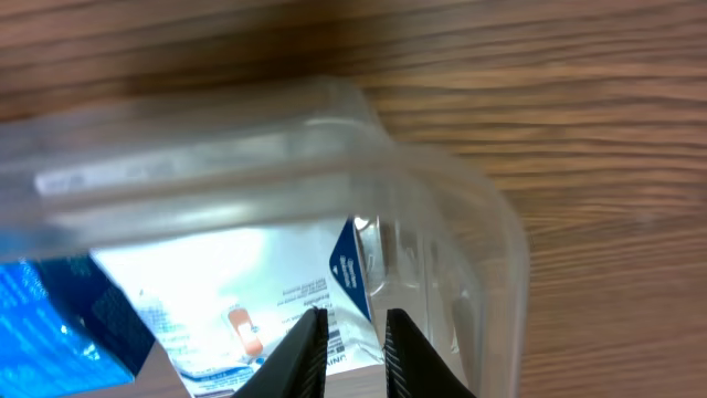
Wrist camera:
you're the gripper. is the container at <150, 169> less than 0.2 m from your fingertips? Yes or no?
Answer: Yes.
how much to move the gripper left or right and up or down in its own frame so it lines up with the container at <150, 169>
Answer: Left by 0.080 m / up by 0.022 m.
